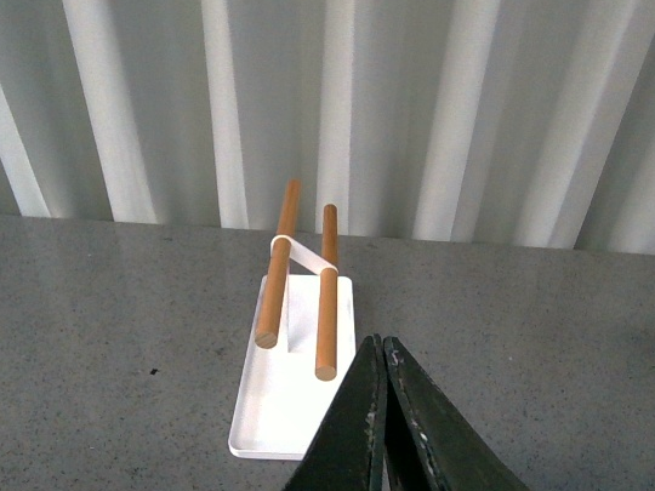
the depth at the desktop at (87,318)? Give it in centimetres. 52.4
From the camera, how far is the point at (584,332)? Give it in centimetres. 54.0
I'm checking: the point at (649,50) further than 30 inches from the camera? No
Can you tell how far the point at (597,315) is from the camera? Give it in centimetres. 56.9
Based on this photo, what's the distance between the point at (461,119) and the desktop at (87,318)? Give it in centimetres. 49.2
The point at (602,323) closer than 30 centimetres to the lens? No
